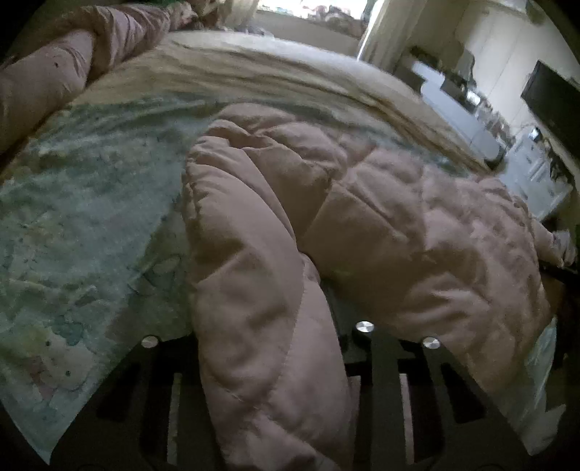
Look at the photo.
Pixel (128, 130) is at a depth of 252 millimetres.
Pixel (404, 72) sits 1897 millimetres from the camera.
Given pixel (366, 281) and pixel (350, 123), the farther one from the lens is pixel (350, 123).
